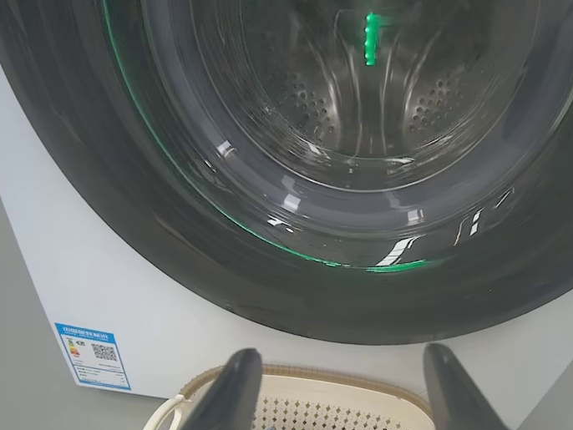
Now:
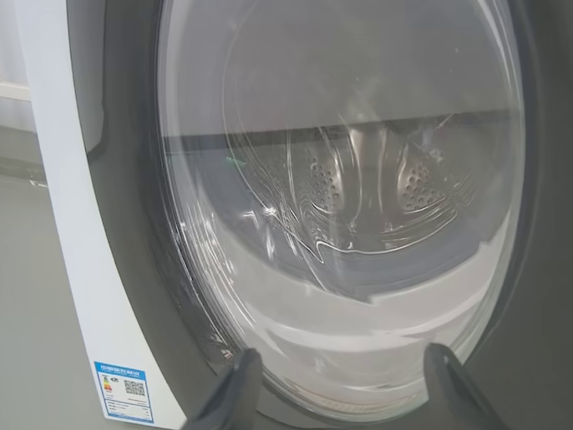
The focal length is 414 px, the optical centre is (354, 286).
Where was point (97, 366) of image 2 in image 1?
[59, 328]
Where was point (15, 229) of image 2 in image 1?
out of view
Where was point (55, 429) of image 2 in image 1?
[21, 397]
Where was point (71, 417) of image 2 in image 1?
[39, 383]
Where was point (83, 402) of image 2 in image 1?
[53, 367]
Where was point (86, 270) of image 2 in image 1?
[31, 216]
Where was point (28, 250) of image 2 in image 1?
out of view
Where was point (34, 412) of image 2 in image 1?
out of view
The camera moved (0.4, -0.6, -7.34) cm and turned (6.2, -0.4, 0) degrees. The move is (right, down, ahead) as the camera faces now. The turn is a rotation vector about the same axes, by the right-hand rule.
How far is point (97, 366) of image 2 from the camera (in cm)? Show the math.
Same point in image 1: (59, 328)
Lens distortion: small
Without the rotation = (59, 328) rotated by (-6.2, 0.4, 0) degrees = (58, 374)
Disparity in x = 58 − 97 = -39 px
Pixels from centre = 58 − 354 = -296 px
Depth = (focal length × move right − pixels from centre × move ahead) / disparity = (414 × 0.4 − (-296) × (-7.34)) / (-39) = (165.6 − 2172.64) / (-39) = -2007.04 / (-39) = 51.5 cm
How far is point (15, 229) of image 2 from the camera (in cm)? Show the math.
Same point in image 1: out of view, so can't triangulate
Estimated depth ≈ 94.4 cm
